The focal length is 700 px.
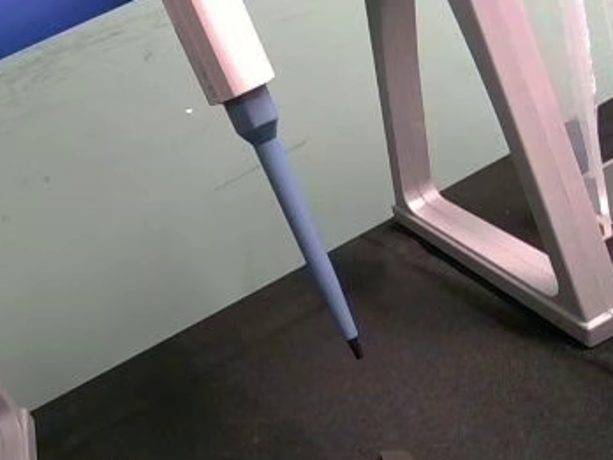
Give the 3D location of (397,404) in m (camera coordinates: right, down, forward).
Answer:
(0.040, 0.078, 0.321)

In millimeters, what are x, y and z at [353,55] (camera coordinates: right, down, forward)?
(48, -183, 735)

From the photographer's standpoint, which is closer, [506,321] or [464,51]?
[506,321]

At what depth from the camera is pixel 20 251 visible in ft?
2.09

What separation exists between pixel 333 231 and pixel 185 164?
19.1 centimetres

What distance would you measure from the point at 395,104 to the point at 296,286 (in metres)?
0.12

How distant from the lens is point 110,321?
27.45 inches

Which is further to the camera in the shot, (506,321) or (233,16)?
(506,321)

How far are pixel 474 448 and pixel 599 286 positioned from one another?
0.294ft

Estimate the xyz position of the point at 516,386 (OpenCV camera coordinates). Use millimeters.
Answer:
(88, 66, 311)

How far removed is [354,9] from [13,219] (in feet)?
1.32

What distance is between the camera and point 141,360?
411 millimetres

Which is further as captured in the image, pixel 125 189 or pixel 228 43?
pixel 125 189

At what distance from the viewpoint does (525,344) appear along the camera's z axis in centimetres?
33.0

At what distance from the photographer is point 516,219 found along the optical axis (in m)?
0.42

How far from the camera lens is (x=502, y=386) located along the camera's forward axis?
313 mm

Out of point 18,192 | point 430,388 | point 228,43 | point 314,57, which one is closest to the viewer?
point 228,43

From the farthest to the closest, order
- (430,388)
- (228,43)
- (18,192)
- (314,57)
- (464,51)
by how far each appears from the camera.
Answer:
1. (464,51)
2. (314,57)
3. (18,192)
4. (430,388)
5. (228,43)

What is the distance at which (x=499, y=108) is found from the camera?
296mm

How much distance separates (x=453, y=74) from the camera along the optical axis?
2.585ft

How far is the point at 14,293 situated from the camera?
64.7cm

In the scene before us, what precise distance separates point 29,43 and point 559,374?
25.4 centimetres

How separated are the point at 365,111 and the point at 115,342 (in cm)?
36.2
